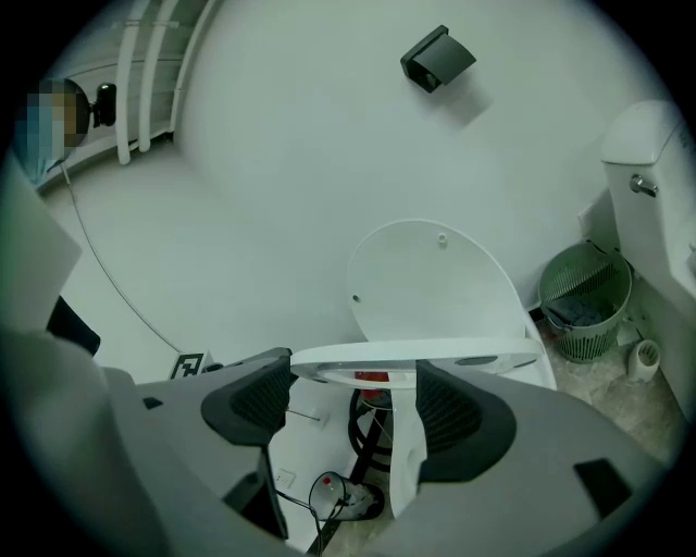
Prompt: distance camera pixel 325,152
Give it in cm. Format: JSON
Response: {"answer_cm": 53.8}

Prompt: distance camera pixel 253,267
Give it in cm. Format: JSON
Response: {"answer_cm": 85.7}

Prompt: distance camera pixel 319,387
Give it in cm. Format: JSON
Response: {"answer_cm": 76.4}

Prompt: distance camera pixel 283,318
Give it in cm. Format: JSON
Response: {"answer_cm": 83.4}

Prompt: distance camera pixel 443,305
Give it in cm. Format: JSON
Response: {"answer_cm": 31.7}

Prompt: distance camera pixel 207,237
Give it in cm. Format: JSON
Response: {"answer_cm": 74.3}

